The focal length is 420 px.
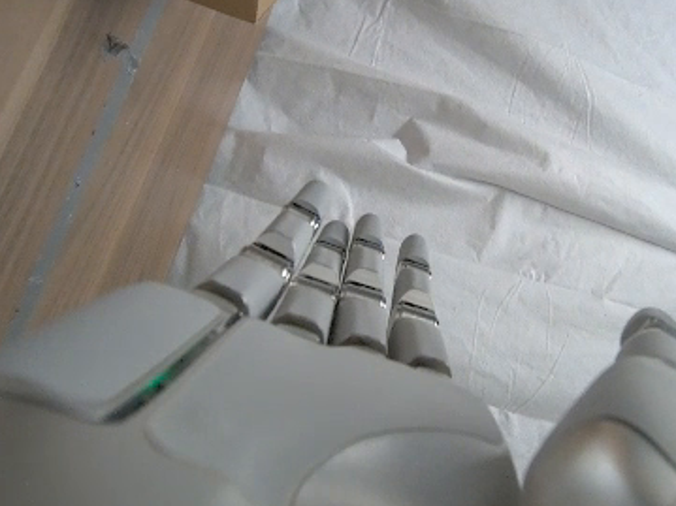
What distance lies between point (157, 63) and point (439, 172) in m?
0.380

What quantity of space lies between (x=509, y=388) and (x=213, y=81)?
0.540 meters

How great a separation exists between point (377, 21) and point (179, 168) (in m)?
0.382

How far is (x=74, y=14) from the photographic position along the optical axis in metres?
0.260

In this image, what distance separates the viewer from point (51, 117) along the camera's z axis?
0.273m

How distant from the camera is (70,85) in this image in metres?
0.279

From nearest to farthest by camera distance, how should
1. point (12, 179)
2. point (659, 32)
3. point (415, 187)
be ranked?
point (12, 179), point (415, 187), point (659, 32)

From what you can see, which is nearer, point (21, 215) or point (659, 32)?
point (21, 215)

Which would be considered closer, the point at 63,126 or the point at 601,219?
the point at 63,126

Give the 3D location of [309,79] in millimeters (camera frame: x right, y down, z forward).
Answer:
(-34, -228, 611)

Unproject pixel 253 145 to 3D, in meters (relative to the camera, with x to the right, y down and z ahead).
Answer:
(-0.107, -0.136, 0.603)

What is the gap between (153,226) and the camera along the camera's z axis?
475 millimetres

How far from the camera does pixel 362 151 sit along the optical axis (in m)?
0.607

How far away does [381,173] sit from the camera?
0.609 metres

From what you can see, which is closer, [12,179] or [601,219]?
[12,179]

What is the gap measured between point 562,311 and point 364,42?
50.1 centimetres

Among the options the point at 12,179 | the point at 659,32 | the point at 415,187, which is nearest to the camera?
the point at 12,179

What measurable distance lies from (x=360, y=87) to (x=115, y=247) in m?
0.376

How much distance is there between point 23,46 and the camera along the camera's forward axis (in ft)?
0.779

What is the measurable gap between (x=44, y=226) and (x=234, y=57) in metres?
0.314

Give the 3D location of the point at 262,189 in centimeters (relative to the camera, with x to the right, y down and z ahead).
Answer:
(-9.5, -8.1, 60.3)

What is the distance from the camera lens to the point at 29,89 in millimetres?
251

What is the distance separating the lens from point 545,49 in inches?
25.18
